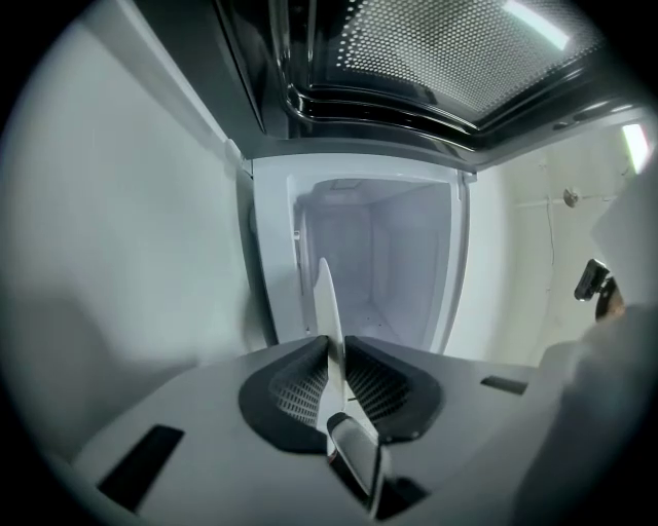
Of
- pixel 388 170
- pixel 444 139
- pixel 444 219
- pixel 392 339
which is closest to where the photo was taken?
pixel 444 139

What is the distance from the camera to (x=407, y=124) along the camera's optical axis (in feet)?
0.261

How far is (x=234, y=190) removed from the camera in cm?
11.6

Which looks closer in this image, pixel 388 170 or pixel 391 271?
pixel 388 170

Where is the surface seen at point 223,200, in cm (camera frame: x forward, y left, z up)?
(10.1, 8.3, 4.8)

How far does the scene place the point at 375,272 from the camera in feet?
1.340

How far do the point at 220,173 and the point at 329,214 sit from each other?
1.028ft

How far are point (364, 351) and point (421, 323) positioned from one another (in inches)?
6.99

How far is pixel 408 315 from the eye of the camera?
0.833 feet

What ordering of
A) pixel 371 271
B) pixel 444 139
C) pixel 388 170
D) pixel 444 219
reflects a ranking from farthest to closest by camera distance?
pixel 371 271, pixel 444 219, pixel 388 170, pixel 444 139

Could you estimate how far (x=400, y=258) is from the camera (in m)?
0.294

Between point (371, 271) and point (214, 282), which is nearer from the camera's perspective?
point (214, 282)

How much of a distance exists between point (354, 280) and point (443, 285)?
10.86 inches

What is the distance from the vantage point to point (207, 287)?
8.3 cm

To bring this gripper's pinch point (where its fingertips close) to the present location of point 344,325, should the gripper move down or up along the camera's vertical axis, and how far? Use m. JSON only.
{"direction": "down", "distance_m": 0.090}

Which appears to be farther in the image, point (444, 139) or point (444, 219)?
point (444, 219)

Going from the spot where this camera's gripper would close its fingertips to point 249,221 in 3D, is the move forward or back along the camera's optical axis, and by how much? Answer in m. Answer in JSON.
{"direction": "forward", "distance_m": 0.036}

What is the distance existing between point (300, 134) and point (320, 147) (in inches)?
0.85

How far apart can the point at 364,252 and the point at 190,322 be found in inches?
15.54

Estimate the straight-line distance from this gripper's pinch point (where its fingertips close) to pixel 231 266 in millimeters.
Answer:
103

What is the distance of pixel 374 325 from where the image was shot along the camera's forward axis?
1.088 feet

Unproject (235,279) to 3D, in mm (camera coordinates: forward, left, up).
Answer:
(121, 82, -15)

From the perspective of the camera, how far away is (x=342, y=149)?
109mm

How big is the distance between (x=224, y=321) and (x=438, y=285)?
0.229 meters

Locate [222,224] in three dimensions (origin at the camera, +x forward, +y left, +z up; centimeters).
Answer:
(10.2, 8.2, 2.9)

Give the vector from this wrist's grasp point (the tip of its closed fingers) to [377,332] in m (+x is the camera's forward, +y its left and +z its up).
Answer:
(0.197, -0.091, -0.096)

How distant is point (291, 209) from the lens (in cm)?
13.6
